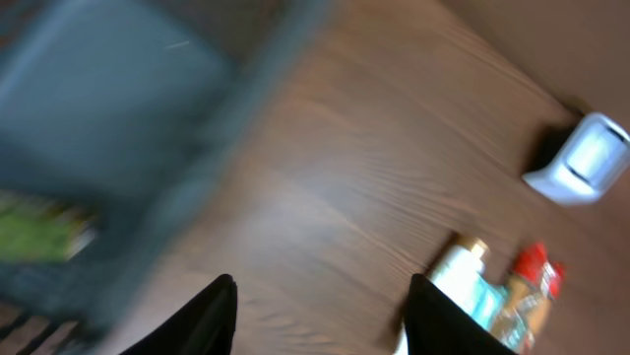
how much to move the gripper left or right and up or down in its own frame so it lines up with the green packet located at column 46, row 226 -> 26.3 cm to the left / 10.6 cm down
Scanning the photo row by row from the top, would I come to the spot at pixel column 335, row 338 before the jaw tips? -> no
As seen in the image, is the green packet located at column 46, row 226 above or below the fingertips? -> above
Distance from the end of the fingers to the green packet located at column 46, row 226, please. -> ~33.9 cm
